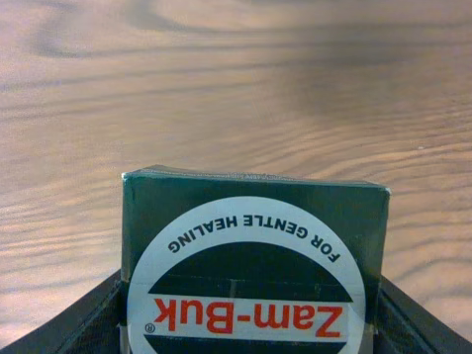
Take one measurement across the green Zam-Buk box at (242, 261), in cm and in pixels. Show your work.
Physical size ≈ 6.1 cm
Edges: (122, 259), (381, 264)
Apparent size = √((381 − 122)² + (264 − 259)²) = 259 px
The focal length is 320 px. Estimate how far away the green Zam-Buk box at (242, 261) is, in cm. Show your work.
Depth = focal length × physical size / apparent size = 320 × 6.1 / 259 = 7.5 cm
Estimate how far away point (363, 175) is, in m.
0.24
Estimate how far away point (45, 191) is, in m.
0.28
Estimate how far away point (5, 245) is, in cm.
27.7
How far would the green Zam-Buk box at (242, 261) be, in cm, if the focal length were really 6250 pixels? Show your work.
Depth = focal length × physical size / apparent size = 6250 × 6.1 / 259 = 147.2 cm
